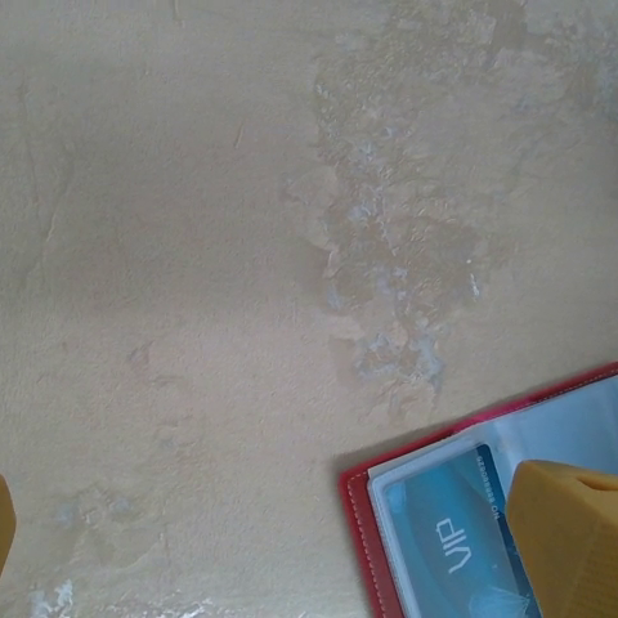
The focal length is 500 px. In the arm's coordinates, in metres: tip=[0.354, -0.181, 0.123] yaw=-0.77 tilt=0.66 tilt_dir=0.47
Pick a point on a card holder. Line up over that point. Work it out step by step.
Card holder: at (564, 433)
Where the gripper would land: (186, 435)
Error right in the picture ≈ 0.171 m
Error up in the picture ≈ -0.001 m
Picture right, in the arm's axes = (cos(yaw), sin(yaw)) = (cos(-0.77), sin(-0.77)) = (0.718, -0.696)
Picture up, in the arm's axes = (-sin(yaw), cos(yaw)) = (0.696, 0.718)
Move = error right × picture right + error up × picture up = 0.171 × (0.718, -0.696) + (-0.001) × (0.696, 0.718) = (0.122, -0.120) m
New position = tip + move = (0.354, -0.181) + (0.122, -0.120) = (0.476, -0.301) m
Distance to move = √(0.122² + (-0.120)²) = 0.171 m
Already lined up (within 0.02 m)? 0.171 ≥ 0.02, so no
